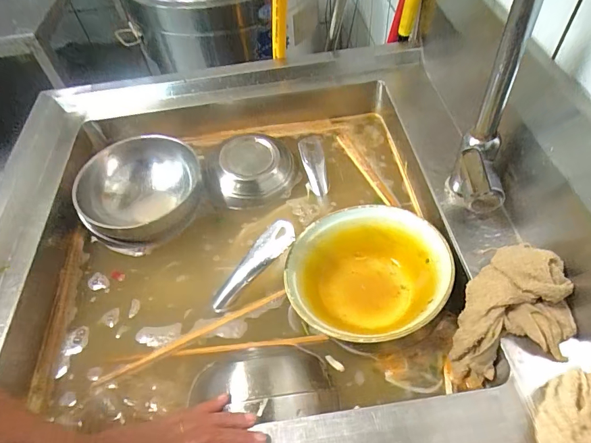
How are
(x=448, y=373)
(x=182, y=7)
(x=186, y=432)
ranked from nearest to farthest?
(x=186, y=432)
(x=448, y=373)
(x=182, y=7)

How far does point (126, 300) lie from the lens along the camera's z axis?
1.725 ft

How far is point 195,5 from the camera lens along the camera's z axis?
33.10 inches

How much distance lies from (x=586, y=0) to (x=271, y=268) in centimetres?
42.8

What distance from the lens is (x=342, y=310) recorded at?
0.51 m

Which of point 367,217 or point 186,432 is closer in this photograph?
point 186,432

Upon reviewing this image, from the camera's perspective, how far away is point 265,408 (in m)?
0.37

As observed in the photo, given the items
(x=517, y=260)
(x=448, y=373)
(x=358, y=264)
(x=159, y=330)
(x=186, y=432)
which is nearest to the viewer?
(x=186, y=432)

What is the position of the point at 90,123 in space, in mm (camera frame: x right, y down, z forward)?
(-344, -164, 673)

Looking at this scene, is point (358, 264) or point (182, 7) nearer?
point (358, 264)

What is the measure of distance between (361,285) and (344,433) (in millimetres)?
210

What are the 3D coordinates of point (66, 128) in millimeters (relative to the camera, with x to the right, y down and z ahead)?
(-372, -151, 650)

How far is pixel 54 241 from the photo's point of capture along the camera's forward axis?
61.4 cm

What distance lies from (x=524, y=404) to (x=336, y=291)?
24.2 centimetres

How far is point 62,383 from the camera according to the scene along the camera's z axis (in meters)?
0.46

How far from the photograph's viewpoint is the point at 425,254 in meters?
0.51

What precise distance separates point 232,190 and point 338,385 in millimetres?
318

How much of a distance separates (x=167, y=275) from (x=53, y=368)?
0.17 metres

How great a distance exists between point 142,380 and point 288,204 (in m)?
0.30

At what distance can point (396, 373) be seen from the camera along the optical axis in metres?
0.44

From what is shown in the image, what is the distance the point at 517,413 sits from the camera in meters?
0.34

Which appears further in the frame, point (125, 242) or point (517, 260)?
point (125, 242)

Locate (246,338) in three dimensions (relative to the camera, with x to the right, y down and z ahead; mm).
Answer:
(-58, 141, 478)
